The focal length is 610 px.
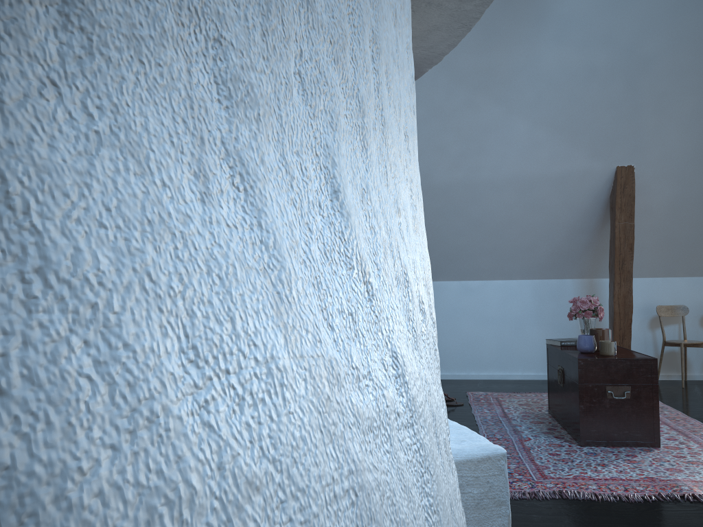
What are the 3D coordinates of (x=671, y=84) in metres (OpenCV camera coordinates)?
(2.39, -1.34, 4.55)

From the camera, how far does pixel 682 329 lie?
18.5 feet

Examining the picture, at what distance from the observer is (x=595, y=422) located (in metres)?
3.39

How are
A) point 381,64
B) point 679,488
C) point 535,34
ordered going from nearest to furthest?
point 381,64 < point 679,488 < point 535,34

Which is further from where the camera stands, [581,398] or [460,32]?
[581,398]

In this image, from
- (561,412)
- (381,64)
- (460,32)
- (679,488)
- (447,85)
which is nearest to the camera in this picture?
(381,64)

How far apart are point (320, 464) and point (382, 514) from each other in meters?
0.05

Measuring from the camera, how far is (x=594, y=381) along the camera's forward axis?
340 cm

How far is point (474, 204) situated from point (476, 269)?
73cm

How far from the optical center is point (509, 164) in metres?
5.08

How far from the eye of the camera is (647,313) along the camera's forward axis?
569 centimetres

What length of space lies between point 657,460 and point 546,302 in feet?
9.18

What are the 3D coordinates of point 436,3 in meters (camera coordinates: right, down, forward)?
(0.14, -0.43, 1.00)

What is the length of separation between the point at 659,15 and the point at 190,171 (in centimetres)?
493

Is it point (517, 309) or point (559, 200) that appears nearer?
point (559, 200)

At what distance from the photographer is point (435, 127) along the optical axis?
4.94 metres

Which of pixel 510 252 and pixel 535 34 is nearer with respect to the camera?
pixel 535 34

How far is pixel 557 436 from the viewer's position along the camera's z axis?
11.9 feet

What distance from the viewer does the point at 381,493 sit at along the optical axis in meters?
0.24

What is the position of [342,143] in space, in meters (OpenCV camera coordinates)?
(0.00, -0.06, 0.33)

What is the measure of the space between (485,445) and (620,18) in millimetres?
4242

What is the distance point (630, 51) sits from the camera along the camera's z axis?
4432 mm

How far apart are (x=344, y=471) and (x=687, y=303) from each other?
6275 millimetres
